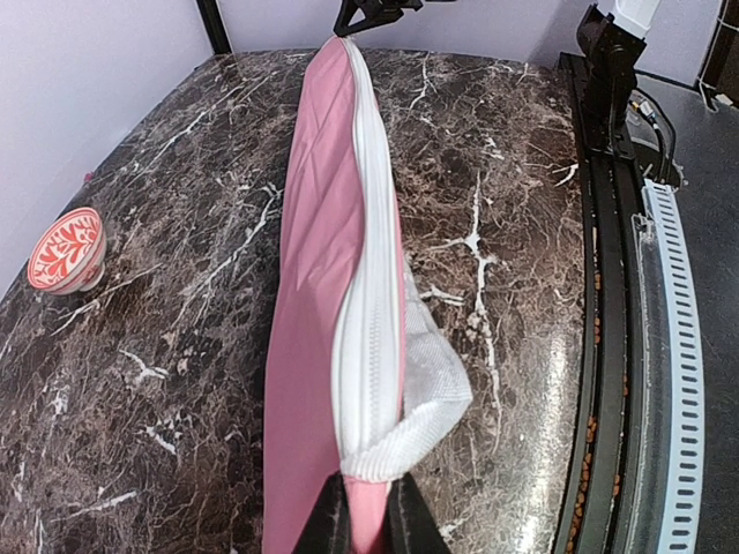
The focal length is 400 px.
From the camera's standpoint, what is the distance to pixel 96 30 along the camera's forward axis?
48.2 cm

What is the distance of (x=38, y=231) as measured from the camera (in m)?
0.487

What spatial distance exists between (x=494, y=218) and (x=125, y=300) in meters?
0.396

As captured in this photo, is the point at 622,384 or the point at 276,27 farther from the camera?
the point at 276,27

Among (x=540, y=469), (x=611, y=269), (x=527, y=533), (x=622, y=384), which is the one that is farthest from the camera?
(x=611, y=269)

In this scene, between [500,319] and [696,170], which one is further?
[696,170]

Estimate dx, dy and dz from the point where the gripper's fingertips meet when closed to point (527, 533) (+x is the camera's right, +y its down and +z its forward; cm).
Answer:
(11.4, 12.3, 12.7)

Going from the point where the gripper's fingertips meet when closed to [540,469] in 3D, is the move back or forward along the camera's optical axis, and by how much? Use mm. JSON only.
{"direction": "forward", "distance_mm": 151}

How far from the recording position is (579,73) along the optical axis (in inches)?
20.81

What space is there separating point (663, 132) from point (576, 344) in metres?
0.383

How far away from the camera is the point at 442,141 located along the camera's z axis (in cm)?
45.2

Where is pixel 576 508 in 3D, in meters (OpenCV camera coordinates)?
(0.158, 0.167, 0.225)

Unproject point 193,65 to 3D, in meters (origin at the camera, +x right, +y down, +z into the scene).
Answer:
(-0.364, -0.468, 0.730)

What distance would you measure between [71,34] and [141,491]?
667mm

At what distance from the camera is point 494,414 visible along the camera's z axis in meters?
0.273

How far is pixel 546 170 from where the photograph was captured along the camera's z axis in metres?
0.407

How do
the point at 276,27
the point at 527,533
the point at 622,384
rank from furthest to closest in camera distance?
the point at 276,27 > the point at 622,384 > the point at 527,533

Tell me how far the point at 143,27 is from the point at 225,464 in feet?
2.489

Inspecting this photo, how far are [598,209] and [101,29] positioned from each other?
79.9cm

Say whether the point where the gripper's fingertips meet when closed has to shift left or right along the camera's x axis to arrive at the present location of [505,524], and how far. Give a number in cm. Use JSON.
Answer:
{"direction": "right", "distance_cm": 9.8}

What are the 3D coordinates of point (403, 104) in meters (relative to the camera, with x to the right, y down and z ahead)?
(0.060, -0.239, 0.507)

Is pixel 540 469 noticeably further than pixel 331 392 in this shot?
Yes

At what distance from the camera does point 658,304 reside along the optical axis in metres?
0.295

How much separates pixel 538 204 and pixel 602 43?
0.730ft

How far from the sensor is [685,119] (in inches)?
17.49

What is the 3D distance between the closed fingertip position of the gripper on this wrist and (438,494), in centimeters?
18.9

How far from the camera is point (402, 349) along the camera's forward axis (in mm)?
100
